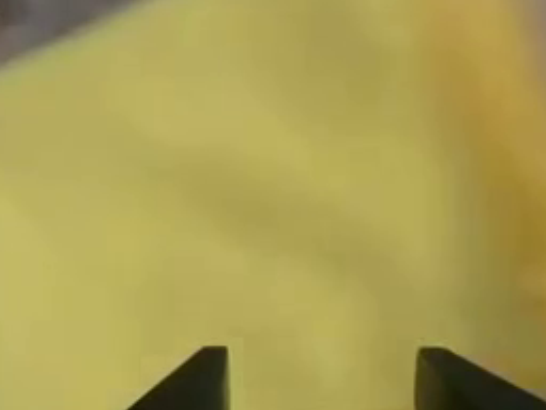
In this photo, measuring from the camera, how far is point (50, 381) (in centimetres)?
22.3

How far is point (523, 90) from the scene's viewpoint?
0.207m

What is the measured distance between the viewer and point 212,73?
0.215 meters

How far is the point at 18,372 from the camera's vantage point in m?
0.228

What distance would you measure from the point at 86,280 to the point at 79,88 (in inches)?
2.49

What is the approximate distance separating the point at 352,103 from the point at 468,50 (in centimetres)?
3.9

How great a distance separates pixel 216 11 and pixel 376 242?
0.085 m

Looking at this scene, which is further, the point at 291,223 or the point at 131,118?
the point at 131,118

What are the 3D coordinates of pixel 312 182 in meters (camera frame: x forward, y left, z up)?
(0.202, -0.011, 0.006)

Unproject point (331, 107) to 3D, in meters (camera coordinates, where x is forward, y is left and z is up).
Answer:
(0.202, -0.017, 0.028)

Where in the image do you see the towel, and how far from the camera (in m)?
(259,216), 0.205 m

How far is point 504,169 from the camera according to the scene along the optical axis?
0.198 meters

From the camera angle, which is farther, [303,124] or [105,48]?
[105,48]

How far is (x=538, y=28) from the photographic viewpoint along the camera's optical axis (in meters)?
0.212

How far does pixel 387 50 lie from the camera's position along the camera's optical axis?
20.0cm

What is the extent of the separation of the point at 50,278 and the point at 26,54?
0.086 metres

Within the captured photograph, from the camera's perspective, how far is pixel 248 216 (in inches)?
8.14

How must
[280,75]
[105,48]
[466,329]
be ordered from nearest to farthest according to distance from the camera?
1. [466,329]
2. [280,75]
3. [105,48]
